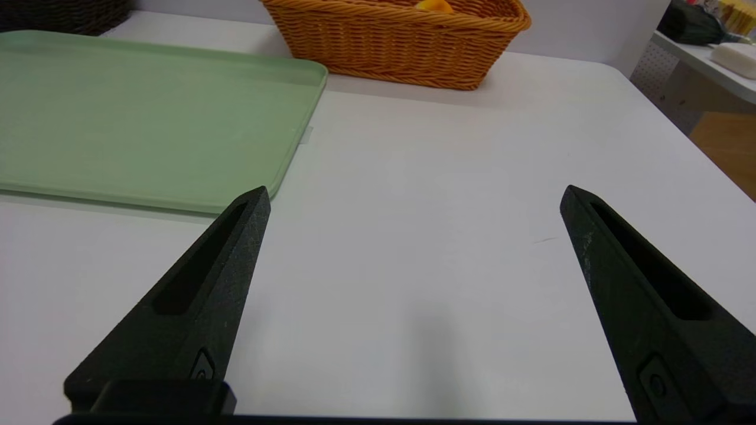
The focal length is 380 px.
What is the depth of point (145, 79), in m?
0.398
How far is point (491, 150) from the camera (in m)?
0.351
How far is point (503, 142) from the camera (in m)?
0.364
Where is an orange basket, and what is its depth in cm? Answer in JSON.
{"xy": [381, 40], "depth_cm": 40.7}
